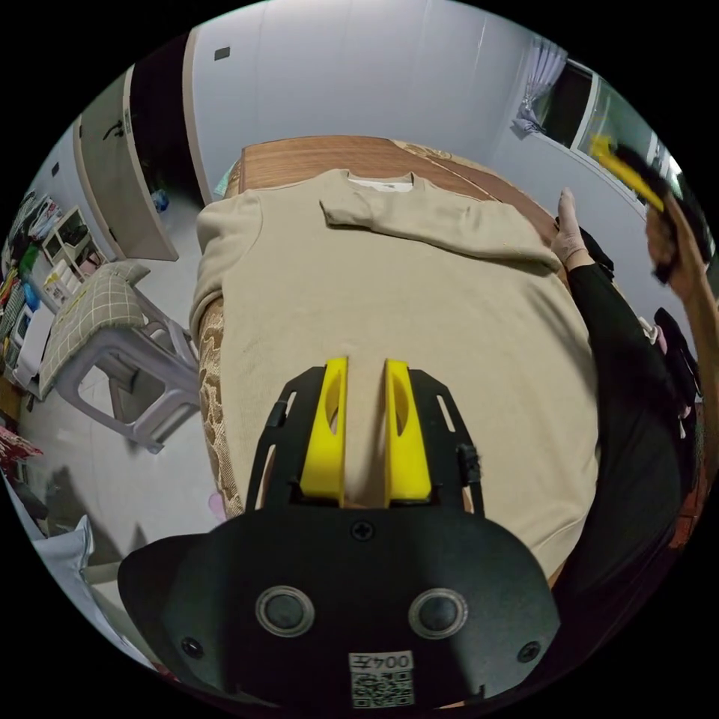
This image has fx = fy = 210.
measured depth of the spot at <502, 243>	34.0 centimetres
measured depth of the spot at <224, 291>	19.9 centimetres
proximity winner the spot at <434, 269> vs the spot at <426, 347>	The spot at <426, 347>
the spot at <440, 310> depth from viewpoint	24.5 centimetres
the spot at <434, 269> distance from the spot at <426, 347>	13.7 centimetres
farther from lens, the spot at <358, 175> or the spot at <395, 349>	The spot at <358, 175>
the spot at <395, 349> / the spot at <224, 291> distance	19.9 centimetres
